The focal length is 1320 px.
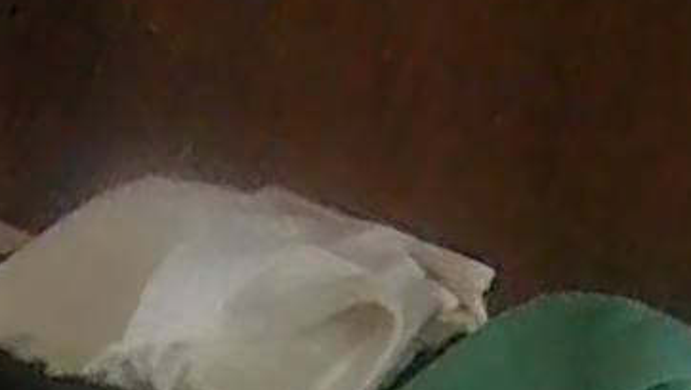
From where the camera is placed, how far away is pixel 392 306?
2.063 ft

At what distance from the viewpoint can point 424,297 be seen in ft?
2.442

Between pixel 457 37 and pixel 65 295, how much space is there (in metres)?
0.245

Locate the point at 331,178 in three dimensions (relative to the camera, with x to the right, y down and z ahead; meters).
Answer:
(-0.009, -0.010, 0.861)

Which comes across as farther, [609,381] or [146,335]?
[146,335]

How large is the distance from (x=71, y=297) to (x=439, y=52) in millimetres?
234

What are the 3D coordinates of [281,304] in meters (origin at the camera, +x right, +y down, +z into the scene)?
(-0.031, 0.054, 0.649)

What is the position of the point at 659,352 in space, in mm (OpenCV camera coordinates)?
(138, 69, 576)

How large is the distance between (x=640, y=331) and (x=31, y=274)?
1.035ft

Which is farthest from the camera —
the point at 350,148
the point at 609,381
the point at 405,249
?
the point at 350,148

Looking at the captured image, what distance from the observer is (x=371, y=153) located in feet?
2.711

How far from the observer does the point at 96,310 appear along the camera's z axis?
69.3 centimetres

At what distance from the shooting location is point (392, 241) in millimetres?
748

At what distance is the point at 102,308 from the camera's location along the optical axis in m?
0.694

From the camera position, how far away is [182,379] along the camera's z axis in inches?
25.07

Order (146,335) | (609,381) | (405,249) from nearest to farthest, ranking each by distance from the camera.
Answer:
1. (609,381)
2. (146,335)
3. (405,249)

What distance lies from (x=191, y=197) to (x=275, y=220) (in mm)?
52

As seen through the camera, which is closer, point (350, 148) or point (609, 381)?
point (609, 381)

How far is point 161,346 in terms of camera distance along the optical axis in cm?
64.6

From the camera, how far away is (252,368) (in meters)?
0.633

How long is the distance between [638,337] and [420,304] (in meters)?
0.181

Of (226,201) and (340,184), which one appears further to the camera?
(340,184)

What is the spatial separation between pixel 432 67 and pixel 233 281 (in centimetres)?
16.6
